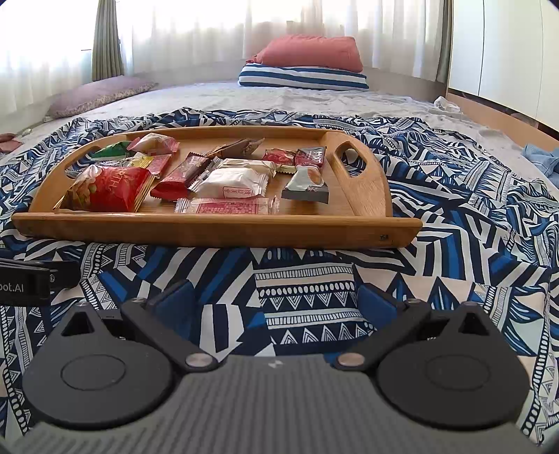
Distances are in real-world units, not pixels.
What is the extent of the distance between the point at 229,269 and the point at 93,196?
0.436 feet

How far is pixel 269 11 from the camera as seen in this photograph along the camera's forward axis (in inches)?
46.69

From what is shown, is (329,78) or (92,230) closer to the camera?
(92,230)

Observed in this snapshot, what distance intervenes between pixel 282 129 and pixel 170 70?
4.980 feet

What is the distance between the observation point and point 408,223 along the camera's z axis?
0.17 meters

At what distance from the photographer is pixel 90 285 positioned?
0.14m

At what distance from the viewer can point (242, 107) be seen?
0.64 m

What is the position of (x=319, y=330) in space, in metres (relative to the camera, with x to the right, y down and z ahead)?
(0.022, 0.055, 0.124)

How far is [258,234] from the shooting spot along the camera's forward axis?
0.551 feet

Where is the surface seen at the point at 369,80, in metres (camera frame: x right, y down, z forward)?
(0.571, -0.873, 1.357)

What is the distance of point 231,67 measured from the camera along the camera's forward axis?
1389 mm

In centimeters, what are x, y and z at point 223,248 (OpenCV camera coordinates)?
(-3.6, 1.7, 17.2)

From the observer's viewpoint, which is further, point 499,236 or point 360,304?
point 499,236

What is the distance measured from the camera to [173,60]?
1.36 metres

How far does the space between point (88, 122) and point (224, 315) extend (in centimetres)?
83.5

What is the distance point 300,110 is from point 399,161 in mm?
387

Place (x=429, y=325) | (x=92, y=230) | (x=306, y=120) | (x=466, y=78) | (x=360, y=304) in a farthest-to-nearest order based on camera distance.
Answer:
(x=466, y=78) > (x=306, y=120) > (x=92, y=230) > (x=360, y=304) > (x=429, y=325)

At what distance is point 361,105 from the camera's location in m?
0.76

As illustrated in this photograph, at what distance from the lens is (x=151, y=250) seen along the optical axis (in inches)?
6.54

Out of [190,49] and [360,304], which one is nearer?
[360,304]

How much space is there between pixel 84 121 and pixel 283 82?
33.95 inches

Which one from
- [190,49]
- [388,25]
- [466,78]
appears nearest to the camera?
[466,78]

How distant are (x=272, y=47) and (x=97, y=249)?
1.31 m
